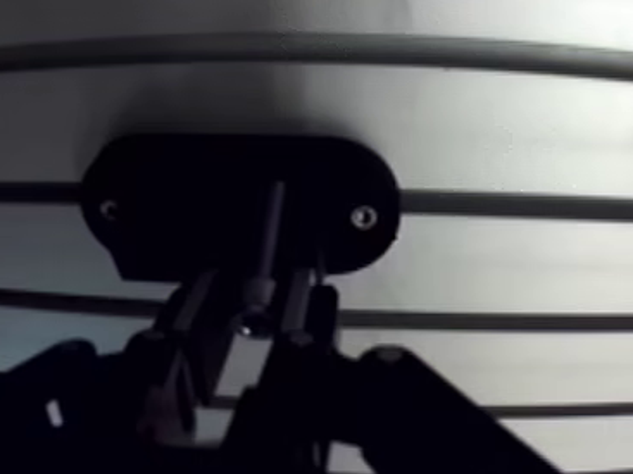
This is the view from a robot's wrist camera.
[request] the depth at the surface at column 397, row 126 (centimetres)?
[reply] 19.4
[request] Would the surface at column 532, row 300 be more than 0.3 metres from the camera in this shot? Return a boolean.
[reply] False
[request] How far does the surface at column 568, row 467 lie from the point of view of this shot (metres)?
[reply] 0.280
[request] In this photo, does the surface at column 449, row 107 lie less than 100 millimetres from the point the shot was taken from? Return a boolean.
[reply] False
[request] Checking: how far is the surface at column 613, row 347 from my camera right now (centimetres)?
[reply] 23.5
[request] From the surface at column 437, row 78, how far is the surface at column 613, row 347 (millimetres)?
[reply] 130
